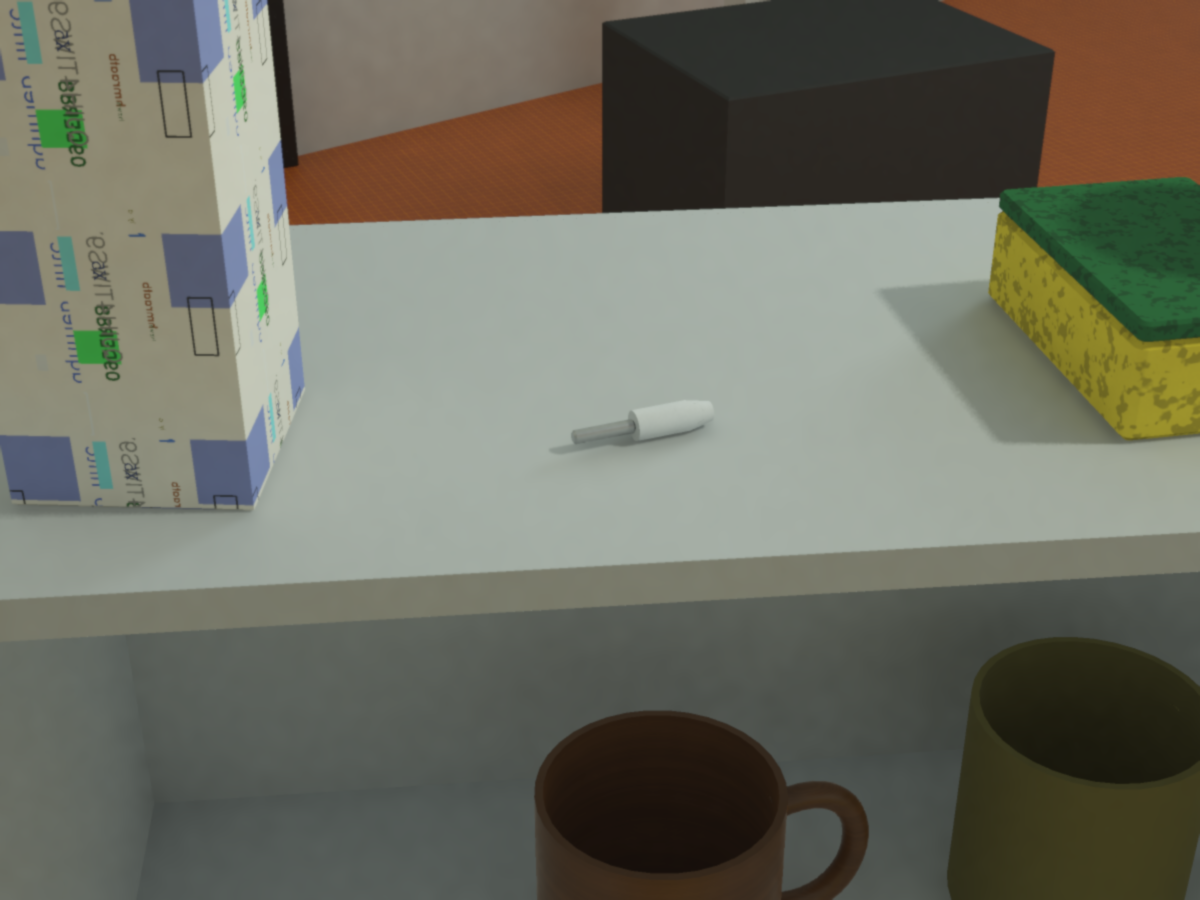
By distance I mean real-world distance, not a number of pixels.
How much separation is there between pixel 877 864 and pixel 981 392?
269mm

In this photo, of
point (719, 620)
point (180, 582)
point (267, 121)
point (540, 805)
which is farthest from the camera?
point (719, 620)

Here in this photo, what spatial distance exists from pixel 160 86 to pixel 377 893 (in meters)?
0.39

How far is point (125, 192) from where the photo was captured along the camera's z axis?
0.40m

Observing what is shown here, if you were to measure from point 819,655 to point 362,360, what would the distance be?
0.29 meters

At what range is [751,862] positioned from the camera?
1.876 feet

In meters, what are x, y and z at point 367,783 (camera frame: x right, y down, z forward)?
(-0.100, 0.143, 0.730)

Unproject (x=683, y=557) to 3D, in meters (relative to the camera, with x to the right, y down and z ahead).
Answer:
(0.021, 0.026, 0.421)

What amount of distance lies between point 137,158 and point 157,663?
1.120 ft

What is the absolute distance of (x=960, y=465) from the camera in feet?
1.51

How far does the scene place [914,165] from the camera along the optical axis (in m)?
3.04

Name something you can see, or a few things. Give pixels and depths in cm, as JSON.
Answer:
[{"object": "sponge", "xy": [1110, 294], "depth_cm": 46.8}]

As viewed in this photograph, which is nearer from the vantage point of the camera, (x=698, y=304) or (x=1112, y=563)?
(x=1112, y=563)

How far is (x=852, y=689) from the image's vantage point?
0.73 m

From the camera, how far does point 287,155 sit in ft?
12.96

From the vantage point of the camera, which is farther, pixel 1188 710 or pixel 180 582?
pixel 1188 710

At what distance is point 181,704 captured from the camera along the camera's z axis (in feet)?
2.30

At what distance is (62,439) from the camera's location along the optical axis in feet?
1.41
